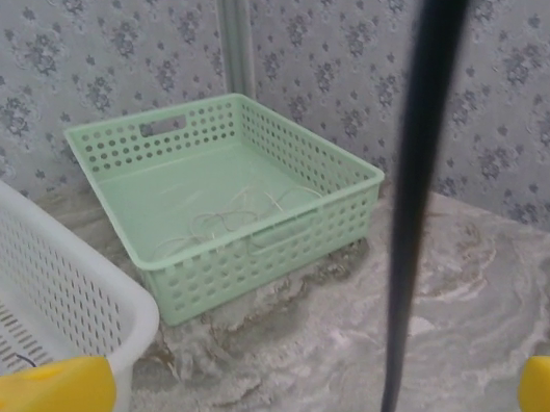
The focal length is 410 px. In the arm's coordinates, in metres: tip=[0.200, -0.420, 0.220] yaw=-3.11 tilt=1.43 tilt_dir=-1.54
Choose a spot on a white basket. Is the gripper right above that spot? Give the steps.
White basket: pixel (50, 301)
Where the gripper would land: below the image
Error right in the image ≈ -0.214 m
Error up in the image ≈ 0.182 m
Image right, in the arm's axes = (cos(yaw), sin(yaw)) = (cos(-3.11), sin(-3.11)) = (-1.000, -0.032)
Image up, in the arm's axes = (-sin(yaw), cos(yaw)) = (0.032, -1.000)
Move = error right × image right + error up × image up = -0.214 × (-1.000, -0.032) + 0.182 × (0.032, -1.000) = (0.220, -0.175) m
Target = tip + move = (0.200, -0.420) + (0.220, -0.175) = (0.420, -0.595) m
Distance to move = √(0.220² + (-0.175)²) = 0.281 m
Lined up (within 0.02 m)? 0.281 ≥ 0.02, so no
